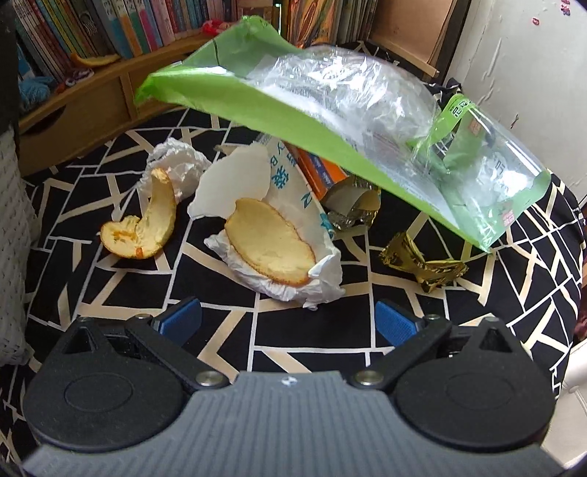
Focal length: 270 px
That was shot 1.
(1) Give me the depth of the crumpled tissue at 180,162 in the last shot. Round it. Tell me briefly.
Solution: Maybe 20 centimeters.
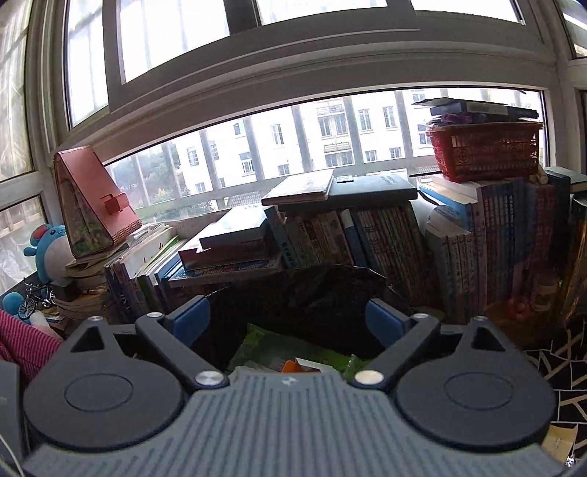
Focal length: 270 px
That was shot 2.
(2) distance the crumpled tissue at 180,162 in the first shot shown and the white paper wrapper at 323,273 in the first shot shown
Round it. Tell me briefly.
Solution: ~15 centimeters
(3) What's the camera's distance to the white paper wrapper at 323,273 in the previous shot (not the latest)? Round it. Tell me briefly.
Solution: Estimated at 14 centimeters.
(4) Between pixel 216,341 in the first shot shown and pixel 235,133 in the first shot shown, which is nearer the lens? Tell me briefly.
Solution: That's pixel 216,341 in the first shot shown.
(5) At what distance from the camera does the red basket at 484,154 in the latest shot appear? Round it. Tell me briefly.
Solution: Its depth is about 33 centimeters.
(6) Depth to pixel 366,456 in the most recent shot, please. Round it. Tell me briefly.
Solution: 4 centimeters.
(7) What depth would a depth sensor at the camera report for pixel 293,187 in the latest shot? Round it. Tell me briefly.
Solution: Close to 42 centimeters.
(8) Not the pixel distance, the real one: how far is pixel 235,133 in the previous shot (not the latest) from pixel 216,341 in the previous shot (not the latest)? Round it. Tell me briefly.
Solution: Straight line: 22 centimeters.
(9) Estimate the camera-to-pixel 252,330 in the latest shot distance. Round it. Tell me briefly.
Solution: The depth is 37 centimeters.
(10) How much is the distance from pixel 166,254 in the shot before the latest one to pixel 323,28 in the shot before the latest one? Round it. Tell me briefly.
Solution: It's about 42 centimeters.
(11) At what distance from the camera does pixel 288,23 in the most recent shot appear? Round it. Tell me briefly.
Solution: Depth: 37 centimeters.
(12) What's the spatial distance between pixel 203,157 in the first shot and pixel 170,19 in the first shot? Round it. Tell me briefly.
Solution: It comes to 23 centimeters.
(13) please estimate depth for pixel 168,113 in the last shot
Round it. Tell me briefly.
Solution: Depth: 50 centimeters.
